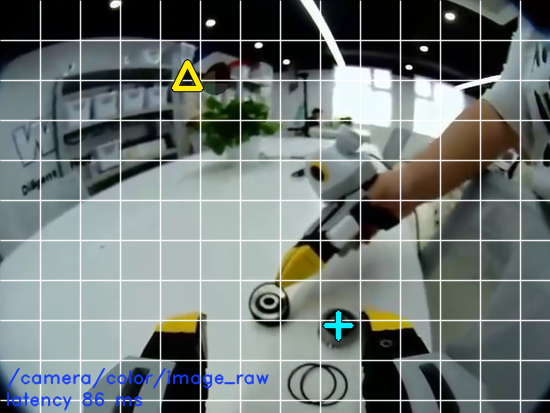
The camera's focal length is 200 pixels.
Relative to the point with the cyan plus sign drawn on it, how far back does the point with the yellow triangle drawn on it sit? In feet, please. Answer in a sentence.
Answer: The depth of the point with the yellow triangle drawn on it exceeds that of the point with the cyan plus sign drawn on it by 6.7 feet.
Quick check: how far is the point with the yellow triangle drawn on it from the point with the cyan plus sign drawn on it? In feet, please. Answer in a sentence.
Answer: From the point with the yellow triangle drawn on it to the point with the cyan plus sign drawn on it it is 10.1 feet.
